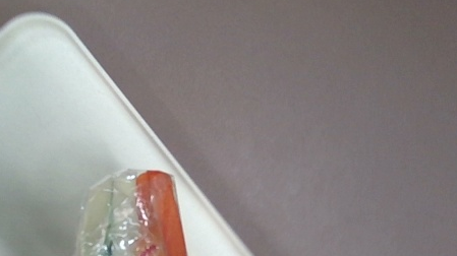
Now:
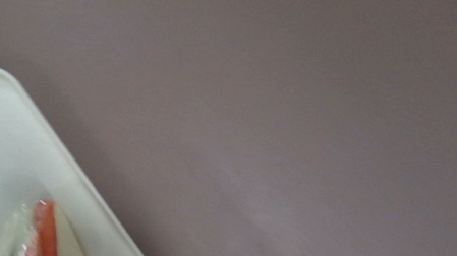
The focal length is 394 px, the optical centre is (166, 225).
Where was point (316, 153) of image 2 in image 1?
[373, 92]
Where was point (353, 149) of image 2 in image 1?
[411, 86]
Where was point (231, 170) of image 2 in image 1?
[289, 112]
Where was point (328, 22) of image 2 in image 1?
out of view
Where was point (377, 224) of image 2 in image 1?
[433, 160]
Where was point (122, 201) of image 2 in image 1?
[181, 148]
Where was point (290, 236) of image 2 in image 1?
[348, 176]
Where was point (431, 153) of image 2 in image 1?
out of view
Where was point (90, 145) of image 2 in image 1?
[146, 92]
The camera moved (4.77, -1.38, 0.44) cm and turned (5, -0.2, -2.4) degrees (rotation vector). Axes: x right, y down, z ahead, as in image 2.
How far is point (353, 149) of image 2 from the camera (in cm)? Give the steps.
Match in image 1: (411, 86)
Lens distortion: small
Without the rotation = (411, 86) rotated by (-5, 0.2, 2.4) degrees = (411, 133)
Shift in x = 411 − 353 = 58 px
Pixels from centre = 411 − 166 = 245 px
Depth = (focal length × move right − pixels from centre × move ahead) / shift = (394 × 4.77 − 245 × 0.44) / 58 = (1879.38 − 107.8) / 58 = 1771.58 / 58 = 30.5 cm
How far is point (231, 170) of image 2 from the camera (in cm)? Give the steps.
Match in image 1: (289, 112)
Lens distortion: small
Without the rotation = (289, 112) rotated by (-5, 0.2, 2.4) degrees = (292, 153)
Shift in x = 292 − 231 = 61 px
Pixels from centre = 292 − 166 = 126 px
Depth = (focal length × move right − pixels from centre × move ahead) / shift = (394 × 4.77 − 126 × 0.44) / 61 = (1879.38 − 55.44) / 61 = 1823.94 / 61 = 29.9 cm
